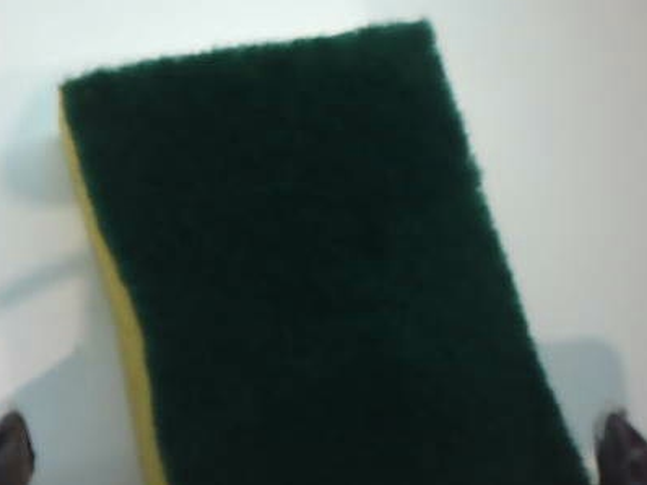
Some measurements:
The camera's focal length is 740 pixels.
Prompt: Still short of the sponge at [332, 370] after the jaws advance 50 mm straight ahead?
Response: No

